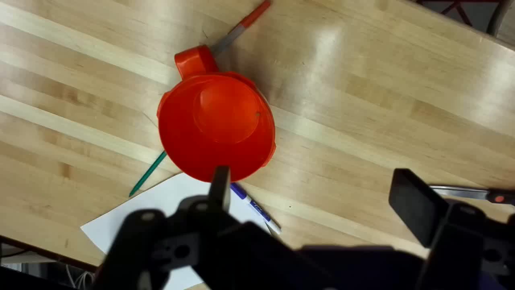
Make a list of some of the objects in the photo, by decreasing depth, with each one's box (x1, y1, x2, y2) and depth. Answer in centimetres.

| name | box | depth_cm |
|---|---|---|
| white paper sheet | [81, 173, 270, 290] | 47.9 |
| blue marker | [230, 183, 281, 234] | 45.8 |
| red plastic cup | [157, 46, 276, 182] | 41.8 |

